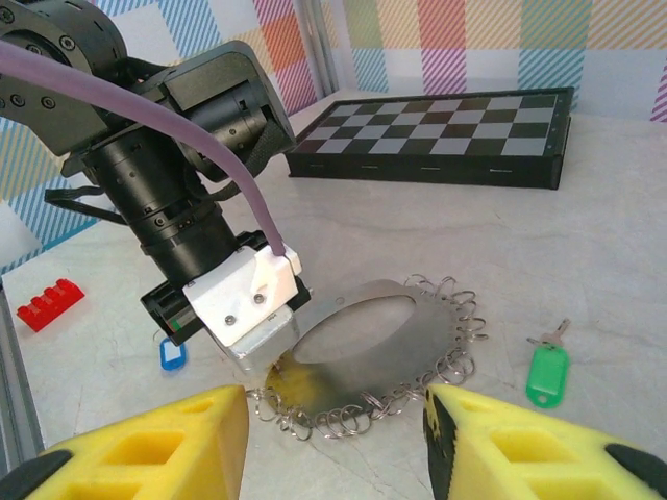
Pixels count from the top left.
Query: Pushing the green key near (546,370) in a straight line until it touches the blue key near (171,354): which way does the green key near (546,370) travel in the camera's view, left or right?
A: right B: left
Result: B
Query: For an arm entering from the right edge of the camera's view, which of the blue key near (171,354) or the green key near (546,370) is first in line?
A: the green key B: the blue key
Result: A
